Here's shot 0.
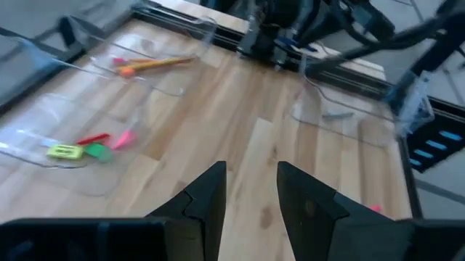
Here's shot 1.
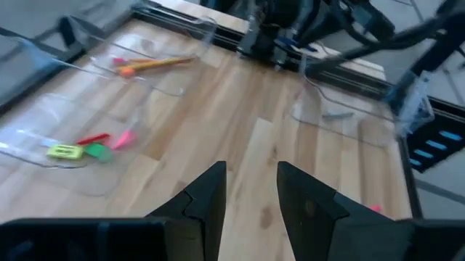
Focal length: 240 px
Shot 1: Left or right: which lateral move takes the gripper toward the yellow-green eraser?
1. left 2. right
1.

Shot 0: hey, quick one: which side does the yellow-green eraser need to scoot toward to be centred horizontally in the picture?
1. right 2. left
1.

